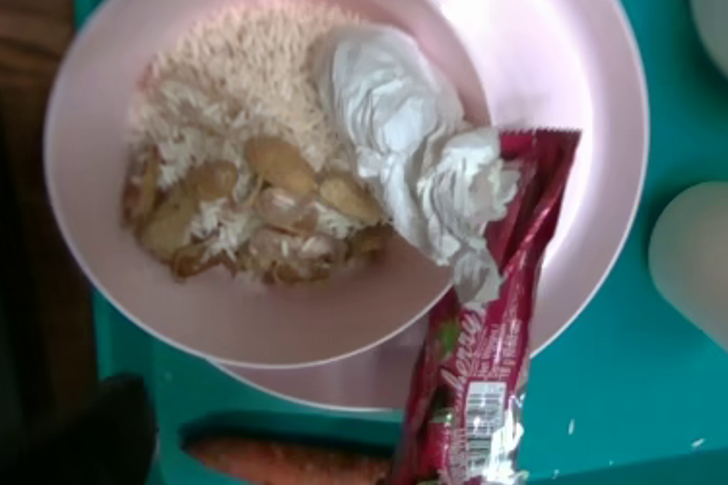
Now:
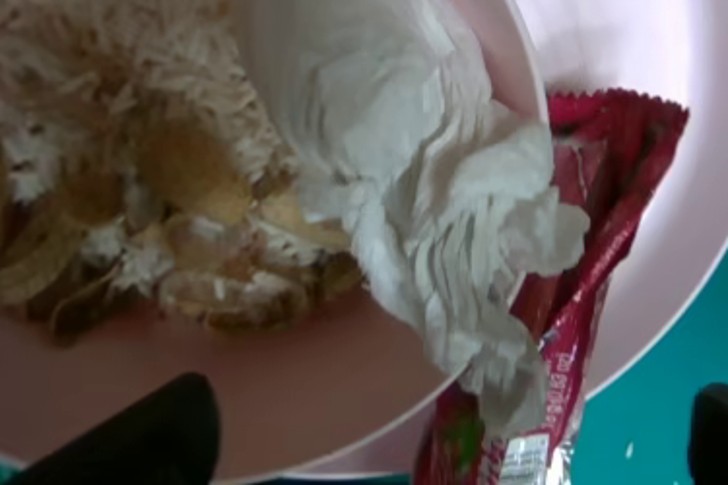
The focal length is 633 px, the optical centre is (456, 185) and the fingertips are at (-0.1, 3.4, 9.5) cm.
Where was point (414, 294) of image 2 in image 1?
[420, 220]
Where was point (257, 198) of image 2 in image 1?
[317, 182]
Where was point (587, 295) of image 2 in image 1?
[529, 252]
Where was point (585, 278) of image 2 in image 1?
[525, 234]
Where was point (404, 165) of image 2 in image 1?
[415, 147]
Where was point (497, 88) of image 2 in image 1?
[467, 113]
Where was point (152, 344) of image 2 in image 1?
[230, 292]
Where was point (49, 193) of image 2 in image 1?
[181, 180]
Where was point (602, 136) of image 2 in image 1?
[534, 158]
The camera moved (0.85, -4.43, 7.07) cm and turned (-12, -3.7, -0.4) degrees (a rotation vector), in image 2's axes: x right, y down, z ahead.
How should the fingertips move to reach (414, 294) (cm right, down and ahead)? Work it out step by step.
Match in image 1: (420, 220)
Lens distortion: small
Corrected for the turn = (420, 220) rotated by (12, 3.7, 0.4) degrees = (461, 87)
Parallax in y = 87 − 294 = -207 px
Pixels from centre = 87 − 185 = -98 px
Depth = (focal length × move down − pixels from centre × move ahead) / parallax = (633 × (-4.43) − (-98) × 7.07) / (-207) = (-2804.19 − (-692.86)) / (-207) = -2111.33 / (-207) = 10.2 cm
Right of the camera = (x − centre x) × depth / focal length = (414 − 456) × 10.2 / 633 = -0.7 cm
Down from the camera = (y − centre y) × depth / focal length = (294 − 185) × 10.2 / 633 = 1.8 cm
Offset = (right, down, depth) − fingertips = (-0.7, 1.8, 10.2) − (-0.1, 3.4, 9.5) = (-0.6, -1.6, 0.7) cm
Would closing now pinch that exact spot? maybe
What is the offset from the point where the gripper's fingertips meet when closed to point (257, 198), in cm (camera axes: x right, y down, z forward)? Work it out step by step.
Match in image 1: (317, 182)
Lens distortion: small
Corrected for the turn = (317, 182) rotated by (12, 3.7, 0.4) degrees = (357, 47)
Parallax in y = 47 − 198 = -151 px
Pixels from centre = 47 − 185 = -138 px
Depth = (focal length × move down − pixels from centre × move ahead) / parallax = (633 × (-4.43) − (-138) × 7.07) / (-151) = (-2804.19 − (-975.66)) / (-151) = -1828.53 / (-151) = 12.1 cm
Right of the camera = (x − centre x) × depth / focal length = (257 − 456) × 12.1 / 633 = -3.8 cm
Down from the camera = (y − centre y) × depth / focal length = (198 − 185) × 12.1 / 633 = 0.2 cm
Offset = (right, down, depth) − fingertips = (-3.8, 0.2, 12.1) − (-0.1, 3.4, 9.5) = (-3.7, -3.2, 2.6) cm
Would closing now pinch that exact spot? no
